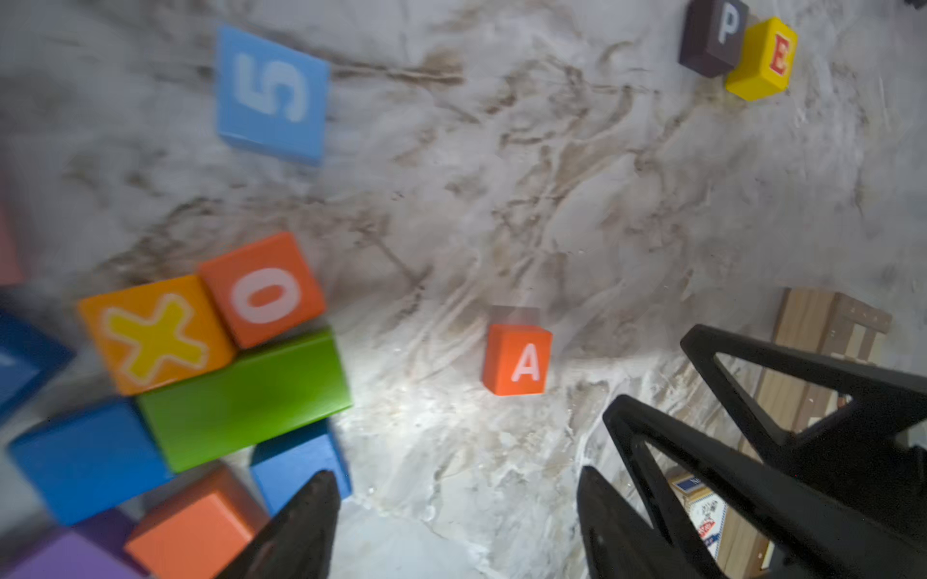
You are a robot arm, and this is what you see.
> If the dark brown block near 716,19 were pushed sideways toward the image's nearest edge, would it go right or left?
Right
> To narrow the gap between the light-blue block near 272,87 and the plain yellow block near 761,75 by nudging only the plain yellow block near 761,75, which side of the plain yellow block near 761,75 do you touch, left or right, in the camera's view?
Right
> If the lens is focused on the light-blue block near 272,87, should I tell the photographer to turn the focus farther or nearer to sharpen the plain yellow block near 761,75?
Farther
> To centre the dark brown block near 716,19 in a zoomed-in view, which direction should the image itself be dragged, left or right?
Left
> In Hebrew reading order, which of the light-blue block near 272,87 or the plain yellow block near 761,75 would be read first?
The plain yellow block
